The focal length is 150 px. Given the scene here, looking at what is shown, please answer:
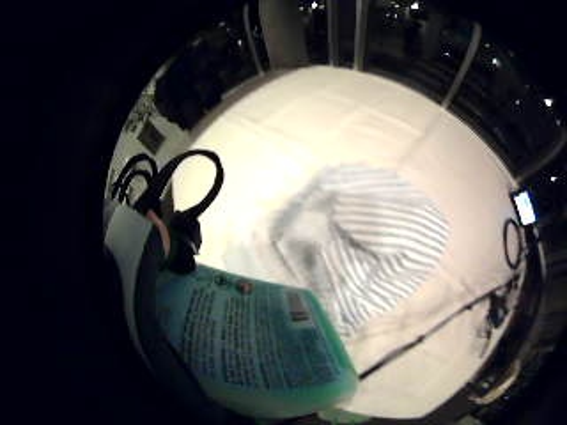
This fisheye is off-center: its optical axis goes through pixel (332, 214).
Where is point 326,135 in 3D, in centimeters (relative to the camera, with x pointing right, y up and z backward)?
(-1.3, 18.3, -30.4)

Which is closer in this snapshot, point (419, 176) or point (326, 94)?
point (419, 176)

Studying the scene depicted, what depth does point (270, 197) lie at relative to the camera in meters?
0.26

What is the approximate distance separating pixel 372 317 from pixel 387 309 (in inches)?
0.99

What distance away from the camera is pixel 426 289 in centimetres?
18.7

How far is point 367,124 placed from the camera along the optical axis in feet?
1.03

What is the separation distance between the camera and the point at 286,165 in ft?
0.92

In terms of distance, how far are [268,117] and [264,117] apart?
0.02 meters

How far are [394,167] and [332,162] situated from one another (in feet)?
0.41

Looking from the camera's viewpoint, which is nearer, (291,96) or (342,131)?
(342,131)

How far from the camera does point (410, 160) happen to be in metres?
0.27

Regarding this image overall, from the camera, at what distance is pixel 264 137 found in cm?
33.2

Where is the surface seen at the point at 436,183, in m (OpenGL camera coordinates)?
(0.221, 0.066, -0.252)

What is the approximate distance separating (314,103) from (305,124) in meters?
0.14

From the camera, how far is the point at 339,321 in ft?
0.58

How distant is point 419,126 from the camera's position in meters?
0.32

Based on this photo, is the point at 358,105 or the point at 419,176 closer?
the point at 419,176

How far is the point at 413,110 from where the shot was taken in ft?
1.15

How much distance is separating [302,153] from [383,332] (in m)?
0.37

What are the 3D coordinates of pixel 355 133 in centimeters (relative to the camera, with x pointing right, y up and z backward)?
(5.3, 18.8, -30.2)

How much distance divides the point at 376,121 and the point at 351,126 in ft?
0.25
